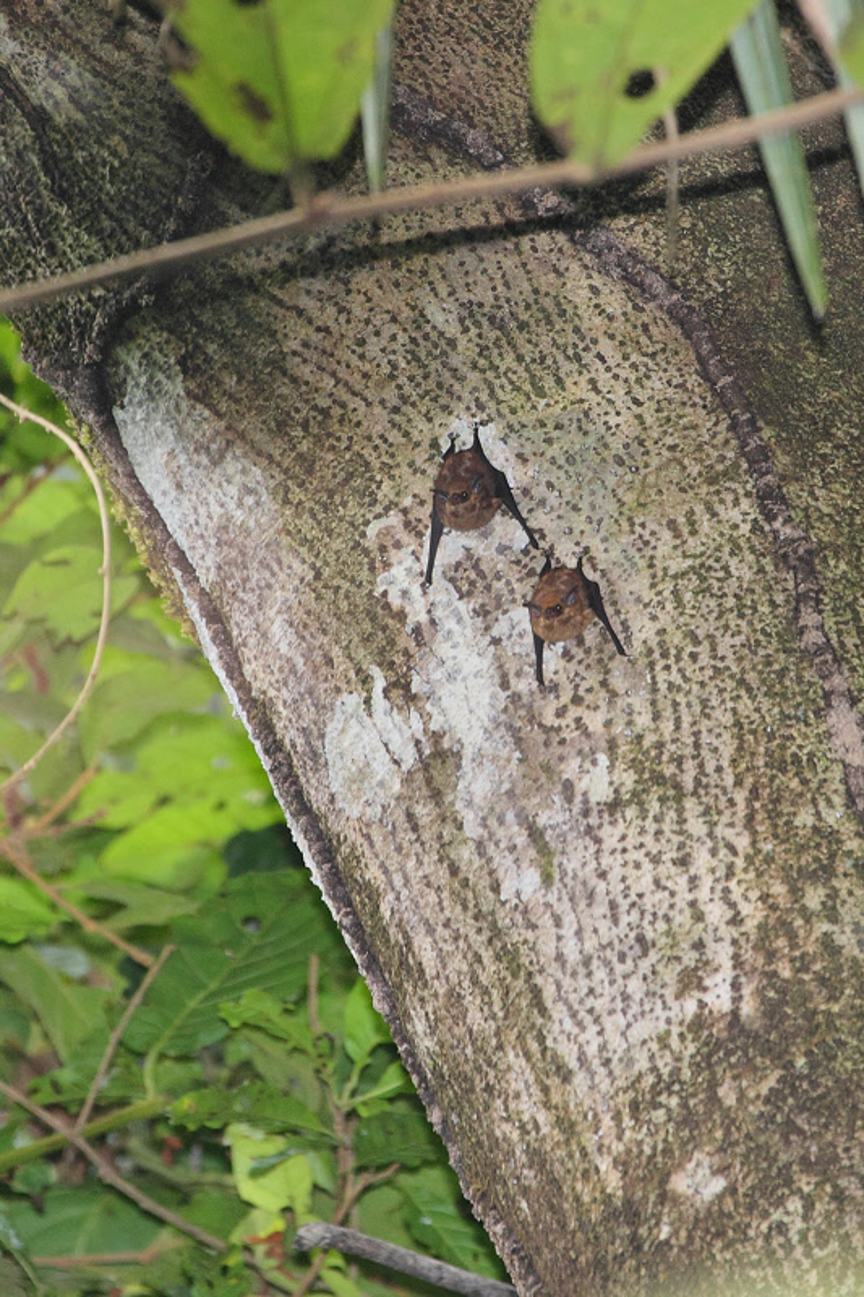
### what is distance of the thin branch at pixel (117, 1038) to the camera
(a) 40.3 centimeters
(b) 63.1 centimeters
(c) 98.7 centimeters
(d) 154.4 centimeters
c

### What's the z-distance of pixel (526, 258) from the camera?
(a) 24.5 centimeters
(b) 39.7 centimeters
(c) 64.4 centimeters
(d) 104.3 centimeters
c

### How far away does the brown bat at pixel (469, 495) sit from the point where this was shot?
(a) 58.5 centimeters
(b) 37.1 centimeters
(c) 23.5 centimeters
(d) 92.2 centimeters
a

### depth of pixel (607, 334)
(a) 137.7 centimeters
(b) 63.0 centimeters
b

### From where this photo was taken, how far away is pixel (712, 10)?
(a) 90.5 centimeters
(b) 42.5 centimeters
b

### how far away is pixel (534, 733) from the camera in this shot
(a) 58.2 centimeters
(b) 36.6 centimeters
a

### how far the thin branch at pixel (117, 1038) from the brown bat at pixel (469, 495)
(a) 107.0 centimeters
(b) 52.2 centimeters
b

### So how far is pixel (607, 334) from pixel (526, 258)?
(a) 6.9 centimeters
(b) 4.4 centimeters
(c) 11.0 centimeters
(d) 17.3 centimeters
b

